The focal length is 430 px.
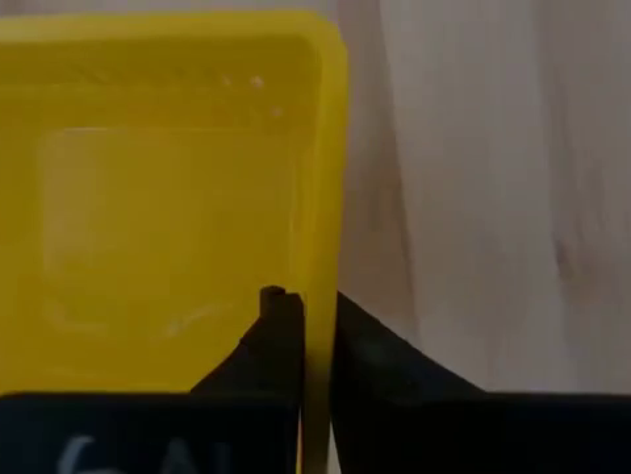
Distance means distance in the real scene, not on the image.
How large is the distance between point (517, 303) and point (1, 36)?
168 millimetres

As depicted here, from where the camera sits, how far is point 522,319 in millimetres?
154

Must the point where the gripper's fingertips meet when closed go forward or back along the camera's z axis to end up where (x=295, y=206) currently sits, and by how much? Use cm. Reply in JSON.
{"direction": "forward", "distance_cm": 3.7}

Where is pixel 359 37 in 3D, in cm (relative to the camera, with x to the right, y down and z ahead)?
(1.5, -6.7, 14.6)

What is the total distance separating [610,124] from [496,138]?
0.116ft

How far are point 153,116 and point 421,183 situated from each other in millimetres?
95

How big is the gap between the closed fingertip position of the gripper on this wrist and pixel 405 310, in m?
0.06

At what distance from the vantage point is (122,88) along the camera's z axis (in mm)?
128

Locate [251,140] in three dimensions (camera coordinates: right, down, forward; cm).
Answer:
(-2.2, -3.3, 14.4)

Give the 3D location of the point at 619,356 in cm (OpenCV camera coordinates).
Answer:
(10.4, 4.1, 15.4)

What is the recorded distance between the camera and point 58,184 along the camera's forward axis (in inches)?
5.87

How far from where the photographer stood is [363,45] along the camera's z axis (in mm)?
146

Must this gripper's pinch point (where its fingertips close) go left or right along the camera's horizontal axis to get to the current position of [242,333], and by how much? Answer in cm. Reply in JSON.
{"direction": "left", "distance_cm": 2.7}

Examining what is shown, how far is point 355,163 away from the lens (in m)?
0.15

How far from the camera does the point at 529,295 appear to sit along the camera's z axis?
6.03 inches

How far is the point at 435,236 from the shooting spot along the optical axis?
15.2cm

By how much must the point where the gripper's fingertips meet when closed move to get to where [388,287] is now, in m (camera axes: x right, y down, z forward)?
(0.025, -0.002, 0.045)

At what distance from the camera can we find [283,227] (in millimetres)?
148

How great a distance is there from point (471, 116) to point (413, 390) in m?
0.11

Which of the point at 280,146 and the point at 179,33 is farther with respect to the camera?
the point at 280,146

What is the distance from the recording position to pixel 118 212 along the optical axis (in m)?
0.15

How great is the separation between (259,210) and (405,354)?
0.287 feet

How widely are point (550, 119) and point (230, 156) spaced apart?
107 mm

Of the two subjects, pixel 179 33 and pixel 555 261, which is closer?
pixel 179 33
